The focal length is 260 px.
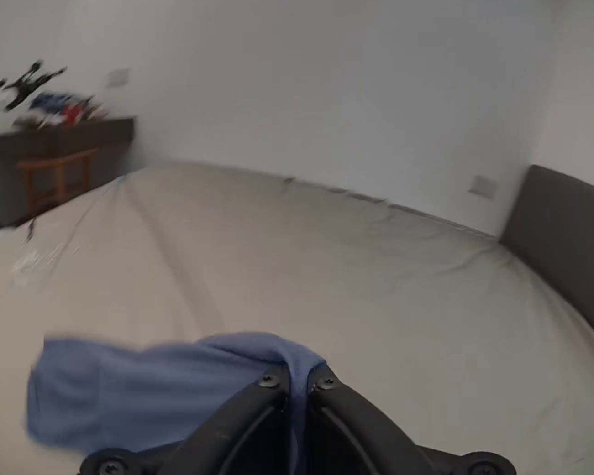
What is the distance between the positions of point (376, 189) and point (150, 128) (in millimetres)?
1282

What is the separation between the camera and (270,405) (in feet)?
0.241

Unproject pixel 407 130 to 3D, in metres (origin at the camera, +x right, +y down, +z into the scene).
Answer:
(0.531, -0.525, 1.126)

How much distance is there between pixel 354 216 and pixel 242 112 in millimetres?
749

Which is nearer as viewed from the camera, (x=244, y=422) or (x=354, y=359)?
(x=244, y=422)

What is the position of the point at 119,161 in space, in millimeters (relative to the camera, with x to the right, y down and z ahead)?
(-1102, -489, 1344)

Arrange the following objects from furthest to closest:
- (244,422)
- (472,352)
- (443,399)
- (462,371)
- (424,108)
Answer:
(424,108) → (472,352) → (462,371) → (443,399) → (244,422)

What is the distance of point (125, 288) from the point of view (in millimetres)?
404

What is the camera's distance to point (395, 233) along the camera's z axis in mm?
919

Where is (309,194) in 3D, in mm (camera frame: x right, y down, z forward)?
(55, -187, 1119)

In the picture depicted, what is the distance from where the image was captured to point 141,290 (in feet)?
1.343

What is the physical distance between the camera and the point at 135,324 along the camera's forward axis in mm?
342

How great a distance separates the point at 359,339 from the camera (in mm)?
418

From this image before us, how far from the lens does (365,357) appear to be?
379mm

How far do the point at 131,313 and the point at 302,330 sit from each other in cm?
28.8

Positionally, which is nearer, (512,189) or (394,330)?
(394,330)

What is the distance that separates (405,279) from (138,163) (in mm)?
1527

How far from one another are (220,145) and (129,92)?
695mm

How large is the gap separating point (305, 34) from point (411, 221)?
1012 mm

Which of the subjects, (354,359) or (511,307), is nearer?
(354,359)

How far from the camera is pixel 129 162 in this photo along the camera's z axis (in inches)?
52.80

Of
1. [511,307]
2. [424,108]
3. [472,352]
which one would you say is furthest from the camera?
[424,108]

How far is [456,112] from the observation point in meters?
1.042
